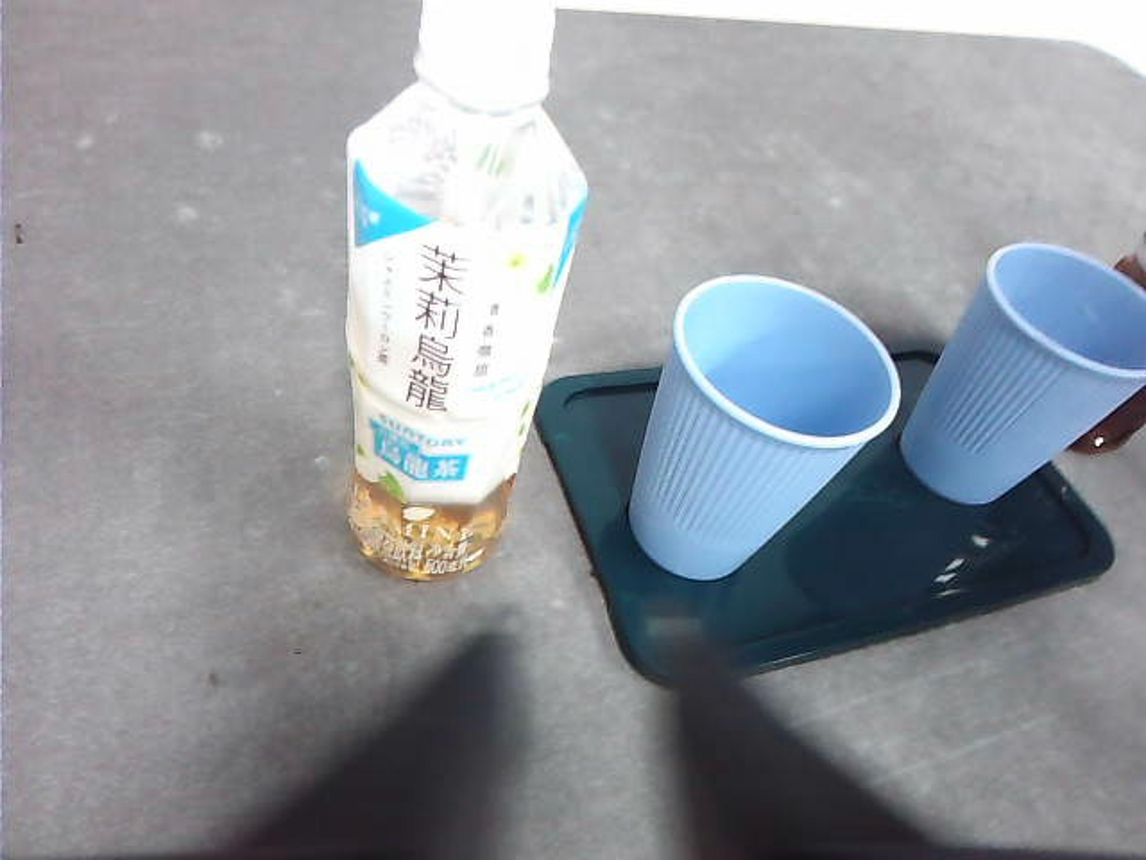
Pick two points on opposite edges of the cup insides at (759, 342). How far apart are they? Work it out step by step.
Actual size: about 8.2 cm
Edges: (682, 304), (892, 409)
Apparent size = sqrt((892 - 682)^2 + (409 - 304)^2) = 235 px
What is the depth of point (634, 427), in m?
0.396
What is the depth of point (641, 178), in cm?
55.0
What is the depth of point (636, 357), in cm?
43.5
